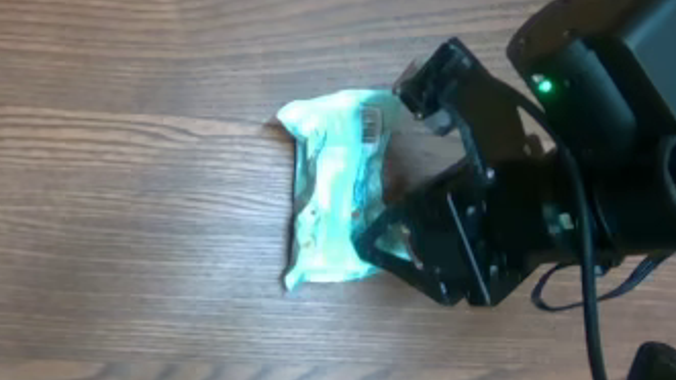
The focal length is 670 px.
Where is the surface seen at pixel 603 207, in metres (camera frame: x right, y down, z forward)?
(0.111, 0.007, 0.294)

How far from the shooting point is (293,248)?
1.456 feet

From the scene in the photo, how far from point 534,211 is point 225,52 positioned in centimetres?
23.6

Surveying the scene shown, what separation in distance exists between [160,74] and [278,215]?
126mm

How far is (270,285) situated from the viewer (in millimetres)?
439

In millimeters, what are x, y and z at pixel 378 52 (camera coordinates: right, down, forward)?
(28, -99, 478)

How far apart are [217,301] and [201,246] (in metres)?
0.037

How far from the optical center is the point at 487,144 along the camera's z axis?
1.136ft

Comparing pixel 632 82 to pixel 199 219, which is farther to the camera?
pixel 199 219

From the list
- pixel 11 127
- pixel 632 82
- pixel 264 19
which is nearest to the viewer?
pixel 632 82

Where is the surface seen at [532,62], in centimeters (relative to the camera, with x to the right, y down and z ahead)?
(7.4, -5.0, 26.4)

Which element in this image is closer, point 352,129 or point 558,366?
point 352,129

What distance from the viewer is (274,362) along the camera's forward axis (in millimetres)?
433

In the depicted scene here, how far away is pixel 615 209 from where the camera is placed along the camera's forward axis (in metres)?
0.287

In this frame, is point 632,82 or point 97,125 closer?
point 632,82

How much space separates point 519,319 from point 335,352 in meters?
0.129

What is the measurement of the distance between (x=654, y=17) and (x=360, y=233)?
225 millimetres

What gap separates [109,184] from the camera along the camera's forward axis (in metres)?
0.425

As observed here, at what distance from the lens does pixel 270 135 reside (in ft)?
1.483

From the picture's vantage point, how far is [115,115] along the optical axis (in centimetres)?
43.1

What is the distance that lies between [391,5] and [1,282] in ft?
1.076

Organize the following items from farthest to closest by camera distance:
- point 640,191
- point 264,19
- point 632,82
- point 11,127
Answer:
point 264,19
point 11,127
point 640,191
point 632,82

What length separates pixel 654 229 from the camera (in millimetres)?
278
